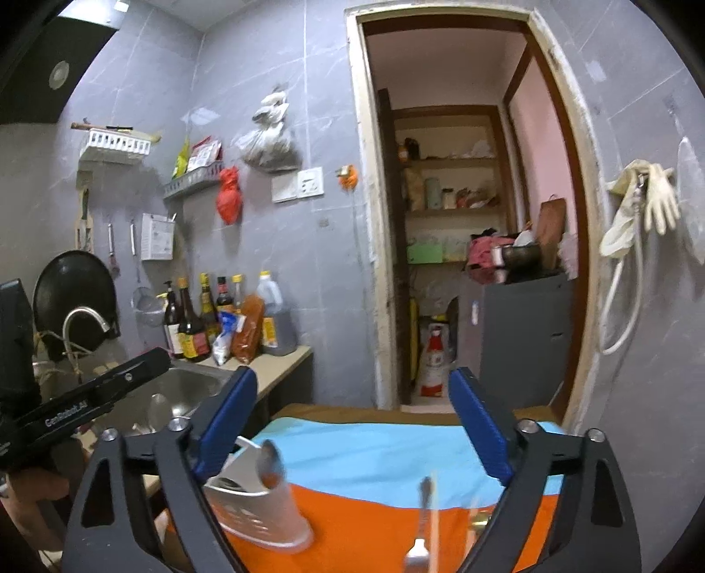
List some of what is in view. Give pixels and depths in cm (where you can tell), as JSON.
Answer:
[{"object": "spoon", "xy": [271, 462], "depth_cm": 17.7}, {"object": "white slotted utensil holder", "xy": [260, 506], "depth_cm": 17.0}, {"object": "open doorway", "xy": [463, 220], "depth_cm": 186.5}, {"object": "fork", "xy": [420, 529]}, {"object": "sink", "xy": [185, 388], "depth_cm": 69.4}, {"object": "cloth-covered desk", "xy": [378, 445], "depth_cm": 35.3}]

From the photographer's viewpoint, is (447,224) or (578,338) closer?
(578,338)

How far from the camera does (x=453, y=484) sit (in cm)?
27.1

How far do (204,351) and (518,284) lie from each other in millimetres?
1188

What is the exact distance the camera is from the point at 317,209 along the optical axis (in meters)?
0.761

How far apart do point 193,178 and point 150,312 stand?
47.7 cm

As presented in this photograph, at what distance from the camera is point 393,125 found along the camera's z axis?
1.419 meters

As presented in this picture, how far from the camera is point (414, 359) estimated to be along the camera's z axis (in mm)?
1780

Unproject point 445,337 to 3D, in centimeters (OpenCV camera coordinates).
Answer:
(62.7, 28.7, 169.4)

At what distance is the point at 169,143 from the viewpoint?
0.784 m

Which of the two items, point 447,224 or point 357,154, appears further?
point 447,224

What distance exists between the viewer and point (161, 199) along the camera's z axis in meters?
0.794

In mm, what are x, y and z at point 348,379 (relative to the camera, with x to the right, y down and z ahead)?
(-6, 274, 840)

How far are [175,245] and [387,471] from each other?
1.003m

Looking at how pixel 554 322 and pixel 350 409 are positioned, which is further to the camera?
pixel 554 322

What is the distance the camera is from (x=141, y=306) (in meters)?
0.731

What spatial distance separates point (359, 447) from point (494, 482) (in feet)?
0.667

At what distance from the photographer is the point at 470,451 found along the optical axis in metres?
0.313
